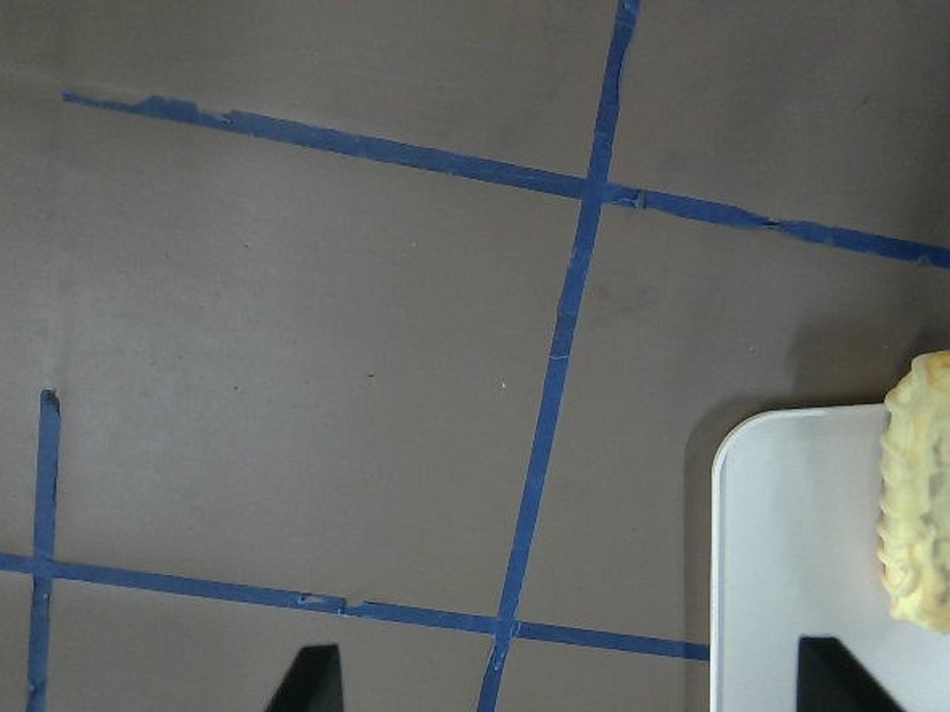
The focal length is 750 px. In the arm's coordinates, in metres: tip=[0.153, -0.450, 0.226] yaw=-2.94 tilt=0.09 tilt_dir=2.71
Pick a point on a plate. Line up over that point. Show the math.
Plate: at (797, 479)
Where the gripper would land: (501, 426)
Error right in the picture ≈ 0.157 m
Error up in the picture ≈ -0.034 m
Picture right, in the arm's axes = (cos(yaw), sin(yaw)) = (cos(-2.94), sin(-2.94)) = (-0.980, -0.200)
Picture up, in the arm's axes = (-sin(yaw), cos(yaw)) = (0.200, -0.980)
Move = error right × picture right + error up × picture up = 0.157 × (-0.980, -0.200) + (-0.034) × (0.200, -0.980) = (-0.161, 0.002) m
Target = tip + move = (0.153, -0.450) + (-0.161, 0.002) = (-0.008, -0.448) m
Length of the move = √((-0.161)² + 0.002²) = 0.161 m
Already lined up (within 0.02 m)? 0.161 ≥ 0.02, so no
